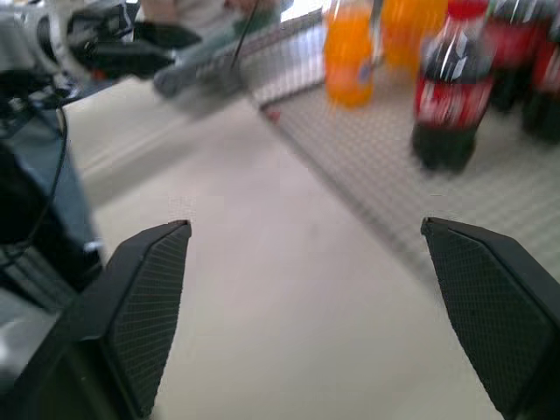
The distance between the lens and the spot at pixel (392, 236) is 12 inches.
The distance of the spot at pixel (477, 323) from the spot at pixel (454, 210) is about 10 inches.
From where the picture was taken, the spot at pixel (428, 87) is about 12 inches away.
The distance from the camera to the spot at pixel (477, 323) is 3 inches.
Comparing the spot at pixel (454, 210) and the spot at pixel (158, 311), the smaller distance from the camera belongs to the spot at pixel (158, 311).
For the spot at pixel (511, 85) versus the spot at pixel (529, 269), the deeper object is the spot at pixel (511, 85).
